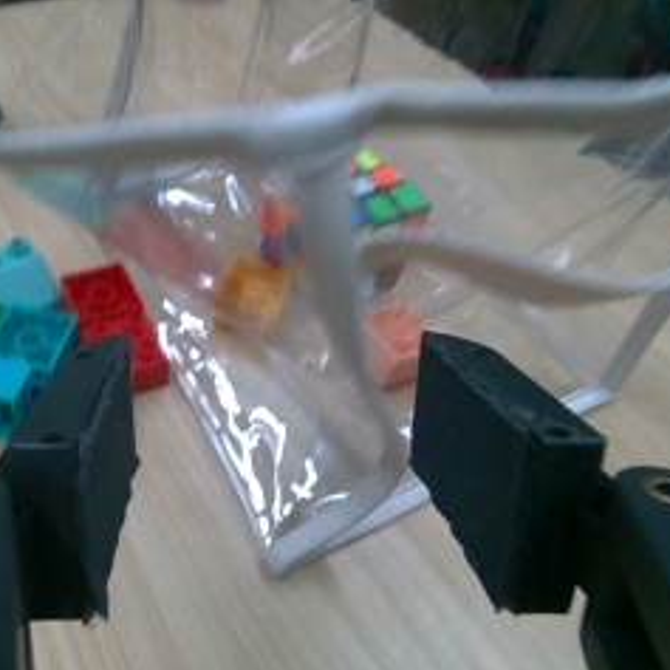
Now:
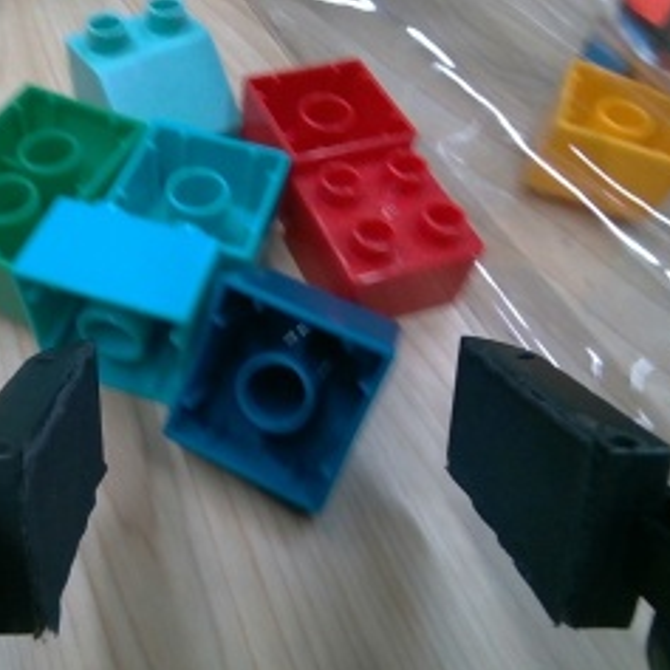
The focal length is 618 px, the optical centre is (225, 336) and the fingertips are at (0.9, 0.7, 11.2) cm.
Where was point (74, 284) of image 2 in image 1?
out of view
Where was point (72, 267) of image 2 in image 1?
out of view
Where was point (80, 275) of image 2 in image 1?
out of view
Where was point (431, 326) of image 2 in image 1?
[154, 399]
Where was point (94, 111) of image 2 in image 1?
out of view
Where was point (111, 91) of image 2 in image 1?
out of view
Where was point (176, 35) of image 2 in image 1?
[24, 256]
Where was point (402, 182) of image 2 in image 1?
[133, 328]
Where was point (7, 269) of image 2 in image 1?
out of view
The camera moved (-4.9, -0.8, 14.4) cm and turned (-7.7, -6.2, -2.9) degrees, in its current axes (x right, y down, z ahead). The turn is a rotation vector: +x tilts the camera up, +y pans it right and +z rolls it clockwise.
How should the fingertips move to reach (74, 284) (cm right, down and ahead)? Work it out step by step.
Match in image 1: out of view, so can't triangulate
Depth ≈ 10.1 cm
Right of the camera = (x − centre x) × depth / focal length = (74 − 225) × 10.1 / 618 = -2.5 cm
Down from the camera = (y − centre y) × depth / focal length = (284 − 336) × 10.1 / 618 = -0.8 cm
Offset = (right, down, depth) − fingertips = (-2.5, -0.8, 10.1) − (0.9, 0.7, 11.2) = (-3.4, -1.5, -1.1) cm
Would the fingertips close on that exact spot? maybe
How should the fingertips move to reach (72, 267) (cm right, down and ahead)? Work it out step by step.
Match in image 1: out of view, so can't triangulate
Depth ≈ 10.3 cm
Right of the camera = (x − centre x) × depth / focal length = (72 − 225) × 10.3 / 618 = -2.6 cm
Down from the camera = (y − centre y) × depth / focal length = (267 − 336) × 10.3 / 618 = -1.2 cm
Offset = (right, down, depth) − fingertips = (-2.6, -1.2, 10.3) − (0.9, 0.7, 11.2) = (-3.5, -1.9, -0.9) cm
Would the fingertips close on that exact spot? no
